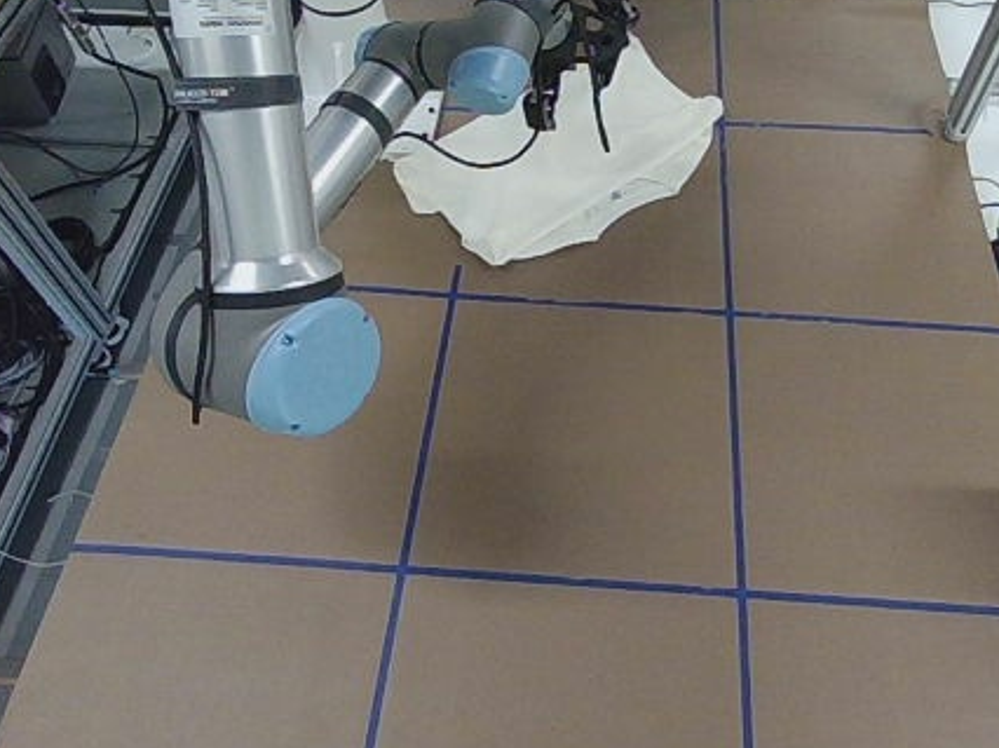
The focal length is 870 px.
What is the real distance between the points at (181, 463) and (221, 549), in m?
0.137
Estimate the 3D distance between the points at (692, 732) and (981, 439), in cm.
53.1
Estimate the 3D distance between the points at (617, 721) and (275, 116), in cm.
69.6
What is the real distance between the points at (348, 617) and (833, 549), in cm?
57.3
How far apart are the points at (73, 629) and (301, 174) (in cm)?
65.5
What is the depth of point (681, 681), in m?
0.951
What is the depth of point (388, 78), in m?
0.915
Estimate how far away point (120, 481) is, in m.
1.083
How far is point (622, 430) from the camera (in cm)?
112.4
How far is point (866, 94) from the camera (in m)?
1.503
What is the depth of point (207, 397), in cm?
72.2
